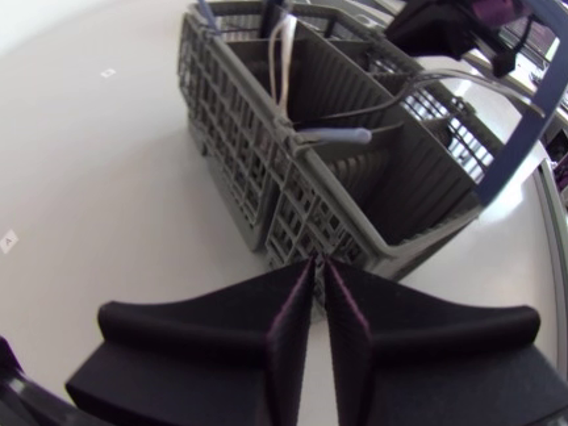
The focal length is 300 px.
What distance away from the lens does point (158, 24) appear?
392mm

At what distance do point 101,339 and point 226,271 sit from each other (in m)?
0.100

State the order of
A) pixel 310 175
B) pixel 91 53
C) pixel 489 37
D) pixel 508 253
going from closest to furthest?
pixel 310 175 → pixel 489 37 → pixel 508 253 → pixel 91 53

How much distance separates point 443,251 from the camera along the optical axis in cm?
24.7

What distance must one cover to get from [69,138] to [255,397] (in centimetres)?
29.5

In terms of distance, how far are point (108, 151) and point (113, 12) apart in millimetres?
397

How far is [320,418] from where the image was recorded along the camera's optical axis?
152 millimetres

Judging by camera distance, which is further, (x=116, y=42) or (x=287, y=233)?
(x=116, y=42)

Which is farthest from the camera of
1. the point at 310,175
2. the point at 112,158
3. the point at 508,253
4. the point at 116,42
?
the point at 116,42

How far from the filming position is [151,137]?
0.252 m

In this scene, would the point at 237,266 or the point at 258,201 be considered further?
the point at 237,266

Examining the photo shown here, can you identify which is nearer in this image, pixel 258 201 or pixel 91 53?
pixel 258 201

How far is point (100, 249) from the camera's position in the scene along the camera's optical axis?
183 millimetres

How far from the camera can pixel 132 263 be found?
0.184 meters

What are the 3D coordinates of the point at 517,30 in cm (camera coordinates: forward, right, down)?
(102.2, 125.8, -98.2)

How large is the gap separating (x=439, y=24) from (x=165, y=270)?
27.9 centimetres

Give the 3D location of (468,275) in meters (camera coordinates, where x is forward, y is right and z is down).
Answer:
(0.237, 0.170, 0.063)

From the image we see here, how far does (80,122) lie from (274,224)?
23.2 cm

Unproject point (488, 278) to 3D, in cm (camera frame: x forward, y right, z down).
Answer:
(23.9, 19.8, 7.0)

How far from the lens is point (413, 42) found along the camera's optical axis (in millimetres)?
201

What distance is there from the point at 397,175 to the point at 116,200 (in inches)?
8.46

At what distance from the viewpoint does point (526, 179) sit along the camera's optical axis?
373 millimetres

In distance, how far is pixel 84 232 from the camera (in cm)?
18.6
